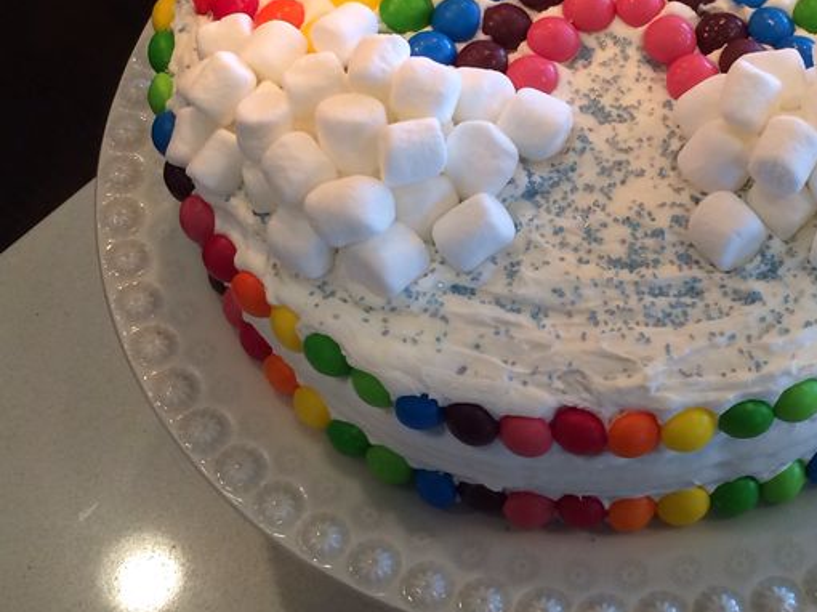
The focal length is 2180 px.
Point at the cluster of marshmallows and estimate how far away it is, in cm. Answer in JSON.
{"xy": [359, 144], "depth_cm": 52.3}
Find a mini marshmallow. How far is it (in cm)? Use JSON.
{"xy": [385, 261], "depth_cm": 52.0}
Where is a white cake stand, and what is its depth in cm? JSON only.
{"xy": [643, 567], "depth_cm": 55.0}
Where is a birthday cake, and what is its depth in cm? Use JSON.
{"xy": [611, 120], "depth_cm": 55.0}
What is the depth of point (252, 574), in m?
0.641
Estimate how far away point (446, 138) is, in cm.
52.7
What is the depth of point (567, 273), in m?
0.529
